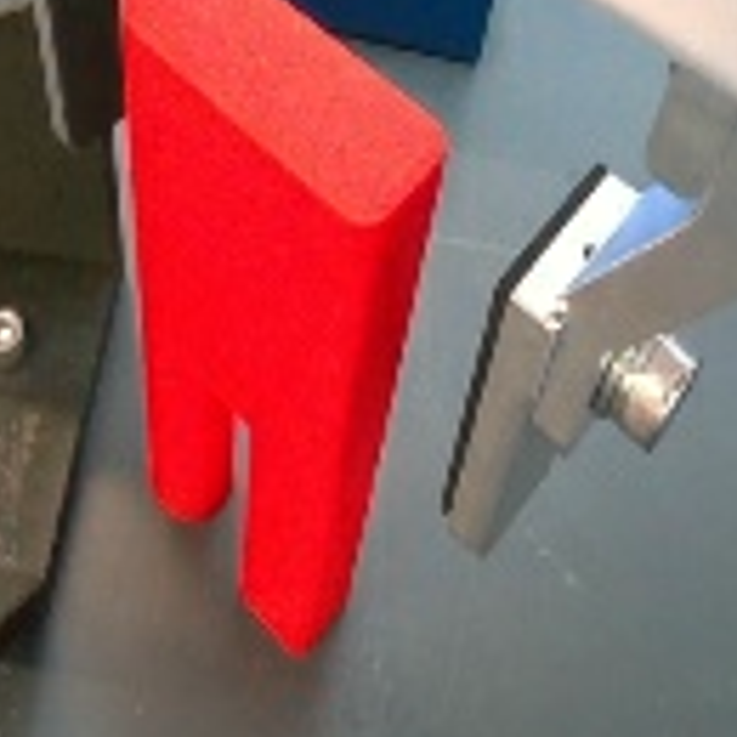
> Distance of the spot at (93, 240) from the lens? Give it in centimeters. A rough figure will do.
22
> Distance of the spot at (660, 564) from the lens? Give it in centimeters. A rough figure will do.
22
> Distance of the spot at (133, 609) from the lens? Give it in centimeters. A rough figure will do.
19
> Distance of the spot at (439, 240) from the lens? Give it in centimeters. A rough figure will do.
26
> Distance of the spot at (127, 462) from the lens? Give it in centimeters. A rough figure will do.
21
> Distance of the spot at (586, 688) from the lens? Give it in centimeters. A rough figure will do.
20
